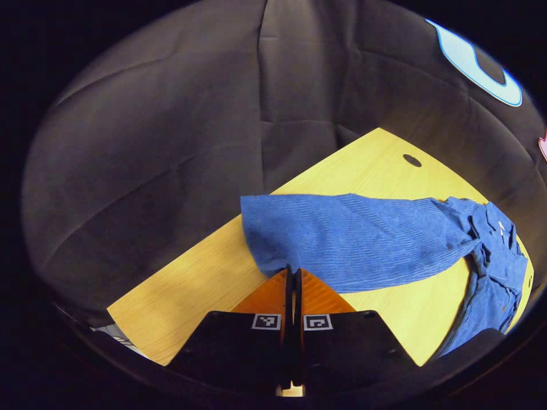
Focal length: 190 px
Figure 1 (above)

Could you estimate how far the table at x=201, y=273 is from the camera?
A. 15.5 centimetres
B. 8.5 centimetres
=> A.
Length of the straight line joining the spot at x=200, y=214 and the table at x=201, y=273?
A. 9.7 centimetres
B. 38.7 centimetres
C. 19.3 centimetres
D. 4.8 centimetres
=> B.
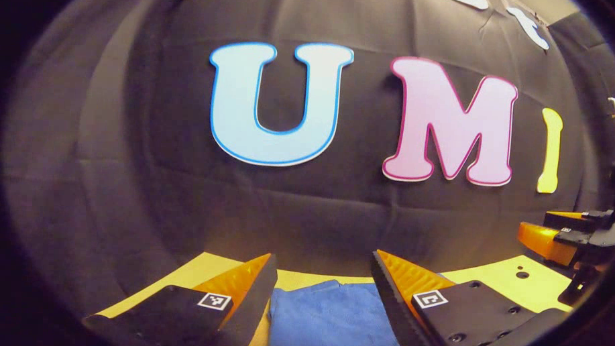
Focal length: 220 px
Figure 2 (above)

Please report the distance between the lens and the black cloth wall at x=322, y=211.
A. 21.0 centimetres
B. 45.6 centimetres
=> B.
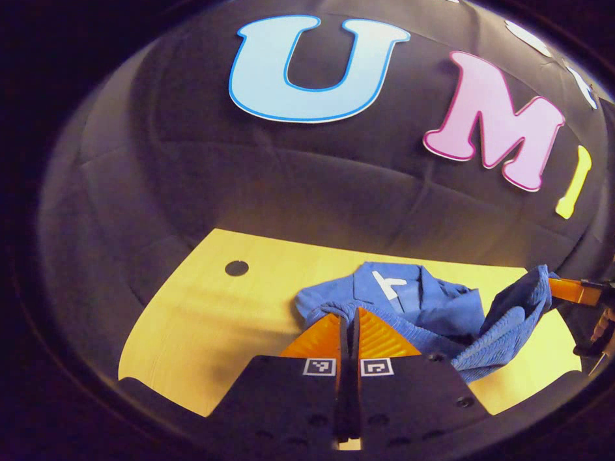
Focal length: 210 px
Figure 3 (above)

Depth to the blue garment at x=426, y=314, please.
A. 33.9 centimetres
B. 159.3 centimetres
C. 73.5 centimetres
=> A.
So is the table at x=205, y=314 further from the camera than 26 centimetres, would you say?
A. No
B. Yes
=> B.
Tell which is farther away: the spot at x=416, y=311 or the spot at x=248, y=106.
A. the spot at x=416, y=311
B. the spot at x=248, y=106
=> A.
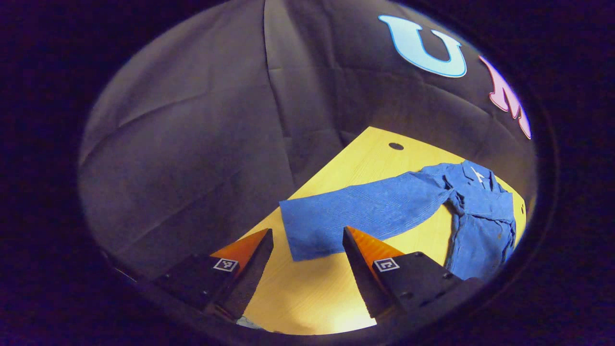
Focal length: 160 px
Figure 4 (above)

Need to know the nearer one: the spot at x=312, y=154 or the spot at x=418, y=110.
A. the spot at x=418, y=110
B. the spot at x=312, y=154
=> A.
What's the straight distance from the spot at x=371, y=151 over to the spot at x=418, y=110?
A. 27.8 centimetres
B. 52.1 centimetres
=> A.
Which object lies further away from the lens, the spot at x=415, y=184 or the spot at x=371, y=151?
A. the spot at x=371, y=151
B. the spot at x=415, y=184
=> A.
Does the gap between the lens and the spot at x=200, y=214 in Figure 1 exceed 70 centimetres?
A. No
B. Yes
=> A.
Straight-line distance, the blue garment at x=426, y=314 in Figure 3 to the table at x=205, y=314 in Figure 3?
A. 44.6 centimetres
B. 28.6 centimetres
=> A.
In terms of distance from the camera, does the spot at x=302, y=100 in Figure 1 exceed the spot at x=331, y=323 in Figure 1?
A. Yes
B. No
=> A.
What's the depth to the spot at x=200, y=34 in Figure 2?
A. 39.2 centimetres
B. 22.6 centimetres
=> A.
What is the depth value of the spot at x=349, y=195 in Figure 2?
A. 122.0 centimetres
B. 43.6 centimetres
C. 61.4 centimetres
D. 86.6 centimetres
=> B.
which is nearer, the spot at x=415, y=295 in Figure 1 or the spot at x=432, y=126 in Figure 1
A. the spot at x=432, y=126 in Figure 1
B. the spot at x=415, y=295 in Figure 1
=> B.
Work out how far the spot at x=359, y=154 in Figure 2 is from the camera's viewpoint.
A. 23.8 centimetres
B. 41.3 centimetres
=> B.
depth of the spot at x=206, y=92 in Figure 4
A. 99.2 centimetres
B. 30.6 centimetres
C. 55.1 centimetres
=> B.
